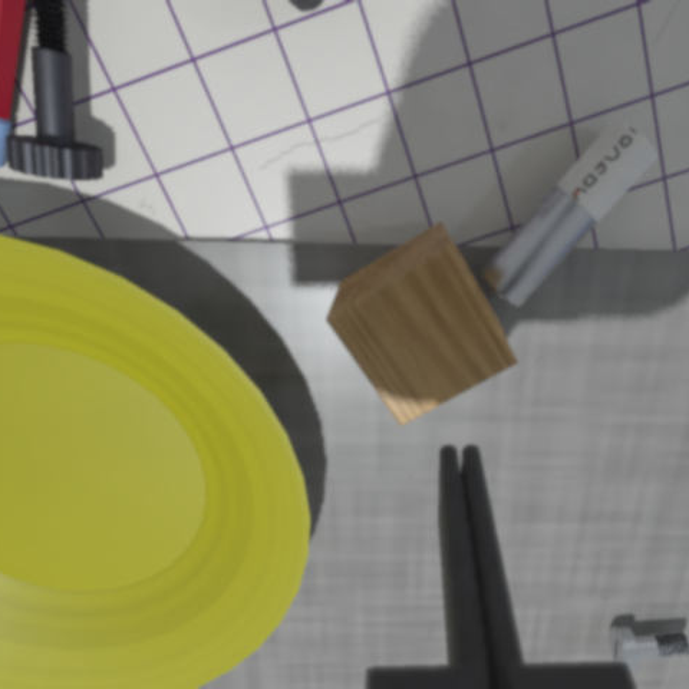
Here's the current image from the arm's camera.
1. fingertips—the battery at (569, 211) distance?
0.071m
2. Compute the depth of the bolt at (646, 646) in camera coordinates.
0.200m
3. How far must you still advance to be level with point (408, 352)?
0.020m
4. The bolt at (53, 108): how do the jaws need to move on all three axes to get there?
0.090m left, 0.075m up, 0.042m forward
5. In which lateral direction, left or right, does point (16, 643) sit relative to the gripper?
Left
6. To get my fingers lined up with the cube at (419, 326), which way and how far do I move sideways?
0.008m left
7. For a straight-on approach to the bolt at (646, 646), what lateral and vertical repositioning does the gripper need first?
0.075m right, 0.106m down
